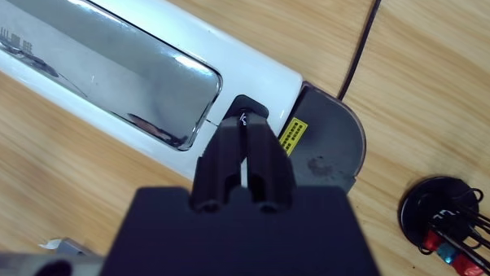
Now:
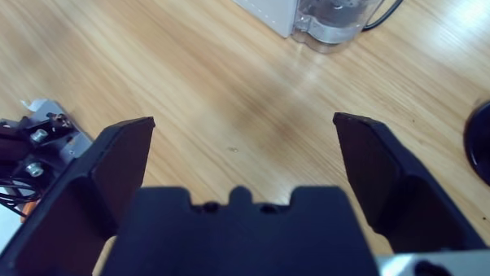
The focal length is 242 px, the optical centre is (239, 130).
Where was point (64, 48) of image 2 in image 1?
[52, 191]
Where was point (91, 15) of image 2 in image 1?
[62, 157]
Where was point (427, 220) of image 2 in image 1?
on the gripper
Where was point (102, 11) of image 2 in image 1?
[71, 152]
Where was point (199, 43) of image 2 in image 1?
[169, 169]
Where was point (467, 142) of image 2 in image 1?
[400, 219]
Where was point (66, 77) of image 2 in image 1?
[66, 216]
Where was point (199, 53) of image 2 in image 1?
[172, 178]
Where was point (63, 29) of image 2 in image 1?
[43, 174]
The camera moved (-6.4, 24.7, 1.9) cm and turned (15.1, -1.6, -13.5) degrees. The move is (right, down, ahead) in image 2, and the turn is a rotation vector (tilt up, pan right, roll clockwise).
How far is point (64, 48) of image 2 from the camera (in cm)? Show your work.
In image 1: (52, 191)
Lens distortion: small
Corrected for the turn = (52, 191) rotated by (-15.1, 1.6, 13.5) degrees = (31, 212)
Disparity in y = 212 - 48 = 164 px
Pixels from centre = 212 - 130 = 82 px
Depth = (focal length · move down - pixels from centre · move ahead) / disparity = (242 · 24.7 - 82 · 1.9) / 164 = (5977.4 - 155.8) / 164 = 5821.6 / 164 = 35.5 cm
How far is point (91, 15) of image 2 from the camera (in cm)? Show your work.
In image 1: (62, 157)
Lens distortion: small
Corrected for the turn = (62, 157) rotated by (-15.1, 1.6, 13.5) degrees = (56, 179)
Disparity in y = 179 - 15 = 164 px
Pixels from centre = 179 - 130 = 49 px
Depth = (focal length · move down - pixels from centre · move ahead) / disparity = (242 · 24.7 - 49 · 1.9) / 164 = (5977.4 - 93.1) / 164 = 5884.3 / 164 = 35.9 cm
